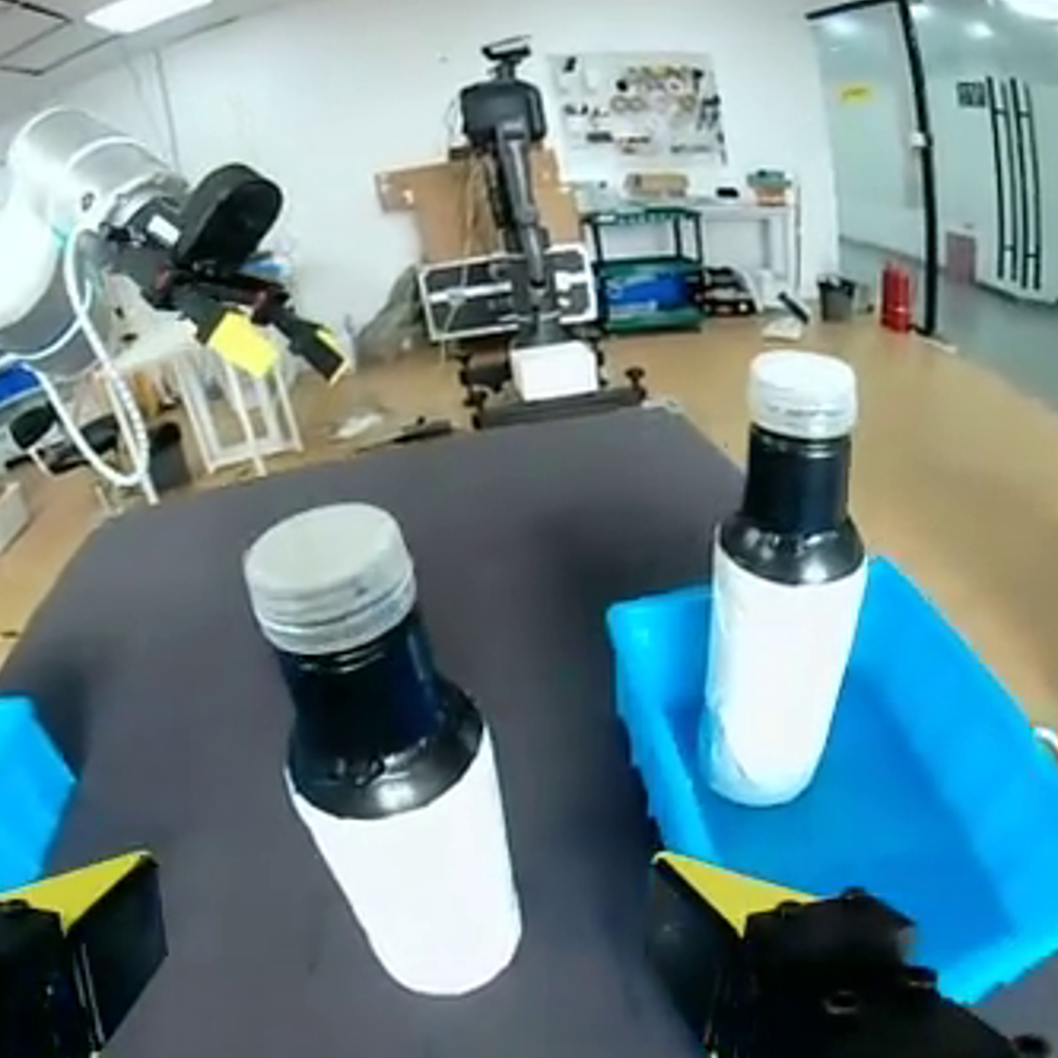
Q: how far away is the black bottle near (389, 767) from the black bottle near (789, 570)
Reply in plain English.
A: The estimated distance from the black bottle near (389, 767) to the black bottle near (789, 570) is 153 millimetres.
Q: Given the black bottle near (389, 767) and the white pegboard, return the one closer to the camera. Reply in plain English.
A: Looking at the black bottle near (389, 767) and the white pegboard, the camera sits closer to the black bottle.
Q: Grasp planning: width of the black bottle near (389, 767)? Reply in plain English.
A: The black bottle near (389, 767) has a width of 60 millimetres.
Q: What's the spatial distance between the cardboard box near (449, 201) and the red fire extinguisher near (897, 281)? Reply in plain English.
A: The cardboard box near (449, 201) and the red fire extinguisher near (897, 281) are 2729 millimetres apart.
